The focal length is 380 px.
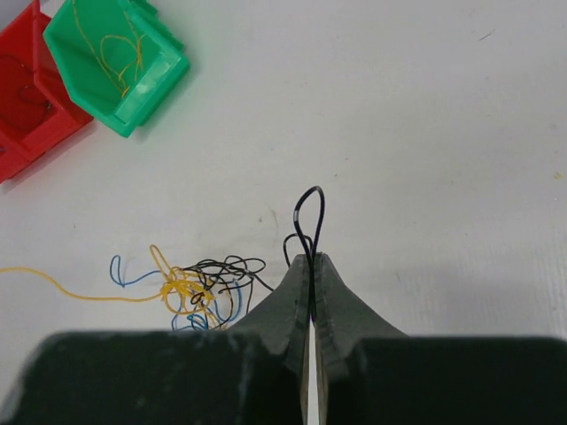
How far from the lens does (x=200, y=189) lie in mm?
420

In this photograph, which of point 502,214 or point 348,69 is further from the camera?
point 348,69

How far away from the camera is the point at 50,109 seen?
609 mm

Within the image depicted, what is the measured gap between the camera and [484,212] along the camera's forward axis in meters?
0.262

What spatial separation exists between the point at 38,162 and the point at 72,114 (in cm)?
15.2

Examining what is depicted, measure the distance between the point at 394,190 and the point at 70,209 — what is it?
0.452 m

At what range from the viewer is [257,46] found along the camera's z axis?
1.369 ft

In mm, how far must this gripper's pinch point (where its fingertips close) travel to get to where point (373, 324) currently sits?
70

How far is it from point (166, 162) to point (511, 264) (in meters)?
0.372

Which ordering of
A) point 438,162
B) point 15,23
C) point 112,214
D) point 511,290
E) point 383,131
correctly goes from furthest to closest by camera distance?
point 15,23 > point 112,214 > point 383,131 > point 438,162 > point 511,290

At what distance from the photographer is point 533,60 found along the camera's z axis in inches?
10.35

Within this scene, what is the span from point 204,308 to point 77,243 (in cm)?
24.2

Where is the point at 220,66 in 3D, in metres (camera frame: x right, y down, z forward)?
(-0.071, -0.165, 0.443)

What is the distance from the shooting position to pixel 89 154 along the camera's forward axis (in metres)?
0.548

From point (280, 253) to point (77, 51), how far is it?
1.278 ft

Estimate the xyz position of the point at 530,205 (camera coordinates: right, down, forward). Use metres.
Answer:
(0.169, -0.005, 0.247)

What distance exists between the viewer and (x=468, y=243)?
26.4 cm

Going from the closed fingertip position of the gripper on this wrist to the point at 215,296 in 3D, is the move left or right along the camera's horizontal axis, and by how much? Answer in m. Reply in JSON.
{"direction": "left", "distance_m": 0.077}

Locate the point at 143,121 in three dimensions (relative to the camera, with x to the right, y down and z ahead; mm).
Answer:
(-170, -112, 488)

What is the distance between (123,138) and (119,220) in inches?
4.28

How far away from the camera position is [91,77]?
1.613 feet

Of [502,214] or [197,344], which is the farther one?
[502,214]

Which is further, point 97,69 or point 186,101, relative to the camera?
point 97,69

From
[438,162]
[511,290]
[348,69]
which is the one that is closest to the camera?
[511,290]

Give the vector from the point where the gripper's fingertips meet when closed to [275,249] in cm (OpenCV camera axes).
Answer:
(-1.8, 1.5, 20.4)

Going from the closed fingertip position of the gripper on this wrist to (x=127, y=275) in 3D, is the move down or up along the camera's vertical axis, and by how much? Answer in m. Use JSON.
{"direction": "down", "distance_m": 0.054}

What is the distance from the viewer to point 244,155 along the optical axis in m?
0.396
